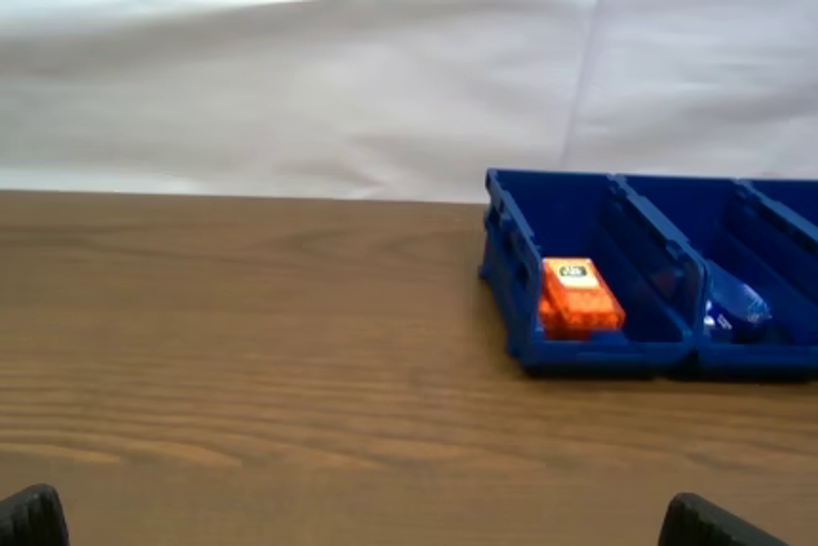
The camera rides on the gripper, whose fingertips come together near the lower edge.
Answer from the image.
Straight-line distance, gripper fingertips to the orange pack? Reply in plain English.
Around 31.6 cm, I'd say.
